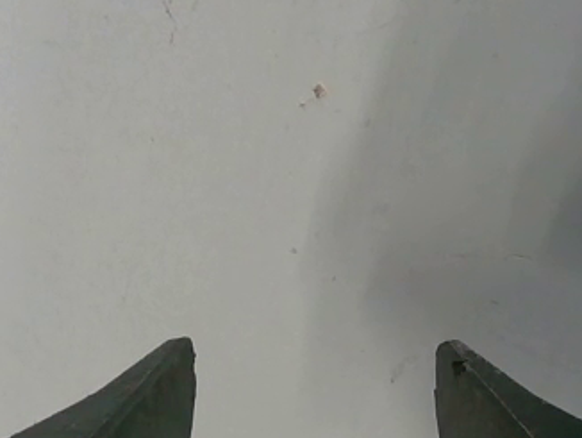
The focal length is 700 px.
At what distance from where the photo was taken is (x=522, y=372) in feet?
0.553

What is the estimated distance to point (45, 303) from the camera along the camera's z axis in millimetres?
306

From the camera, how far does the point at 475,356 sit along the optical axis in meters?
0.127

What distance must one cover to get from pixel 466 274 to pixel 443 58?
5.5cm

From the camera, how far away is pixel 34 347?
31.5 centimetres

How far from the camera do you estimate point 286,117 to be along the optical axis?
0.213 metres

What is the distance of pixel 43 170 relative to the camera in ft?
0.985

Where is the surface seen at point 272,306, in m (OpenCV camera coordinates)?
(-0.006, 0.028, 0.221)

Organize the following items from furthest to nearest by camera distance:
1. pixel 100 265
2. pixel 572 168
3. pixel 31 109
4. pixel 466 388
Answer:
1. pixel 31 109
2. pixel 100 265
3. pixel 572 168
4. pixel 466 388

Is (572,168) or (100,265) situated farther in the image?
(100,265)

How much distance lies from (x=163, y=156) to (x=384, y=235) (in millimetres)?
95

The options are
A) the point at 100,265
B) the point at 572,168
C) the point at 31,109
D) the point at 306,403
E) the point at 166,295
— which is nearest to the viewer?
the point at 572,168

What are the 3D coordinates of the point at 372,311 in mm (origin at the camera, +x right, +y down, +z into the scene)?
(23, 26, 197)

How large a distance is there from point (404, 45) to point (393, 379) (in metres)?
0.091

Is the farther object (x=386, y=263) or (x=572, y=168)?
(x=386, y=263)

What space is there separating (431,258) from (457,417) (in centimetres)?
6.8

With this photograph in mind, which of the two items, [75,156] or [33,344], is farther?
[33,344]

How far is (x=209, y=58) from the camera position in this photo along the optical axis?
23.3 cm

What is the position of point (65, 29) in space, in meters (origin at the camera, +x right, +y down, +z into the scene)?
(-0.089, -0.074, 0.284)

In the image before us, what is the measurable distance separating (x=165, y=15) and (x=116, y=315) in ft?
0.372

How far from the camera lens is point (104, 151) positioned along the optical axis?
272mm

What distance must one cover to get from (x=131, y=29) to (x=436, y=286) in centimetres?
14.8

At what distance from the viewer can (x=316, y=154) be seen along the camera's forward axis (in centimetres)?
20.6
